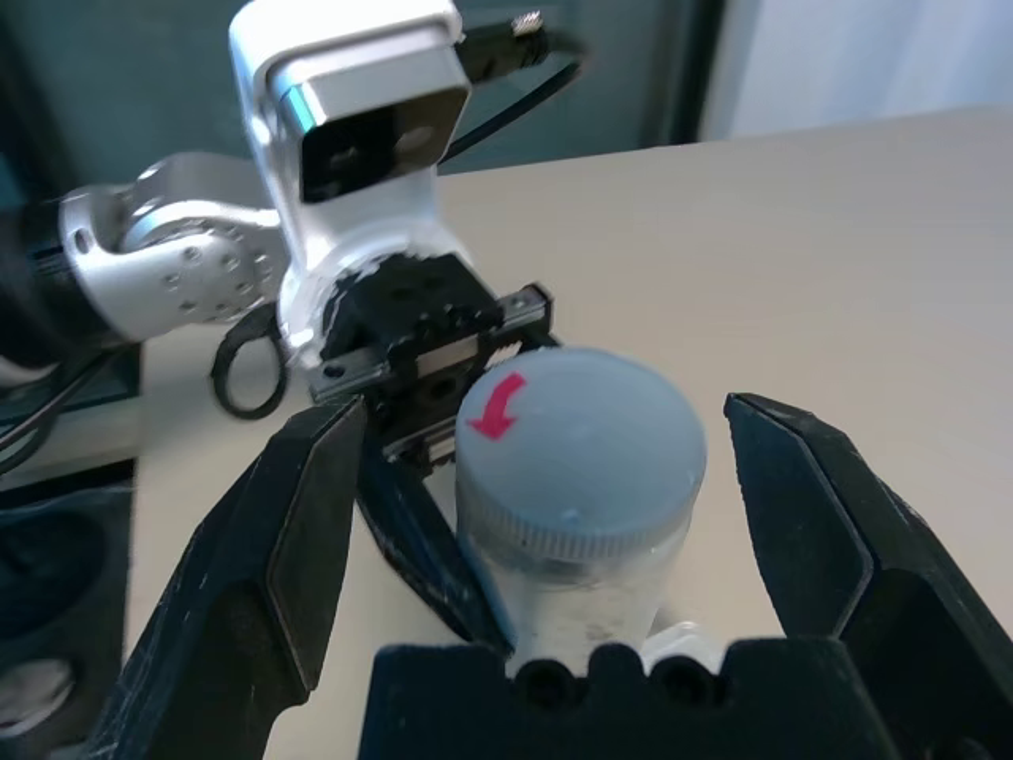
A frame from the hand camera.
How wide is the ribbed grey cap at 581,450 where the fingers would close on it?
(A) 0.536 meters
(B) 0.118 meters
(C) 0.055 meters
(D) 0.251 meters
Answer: C
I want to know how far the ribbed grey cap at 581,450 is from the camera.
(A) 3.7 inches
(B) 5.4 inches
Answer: B
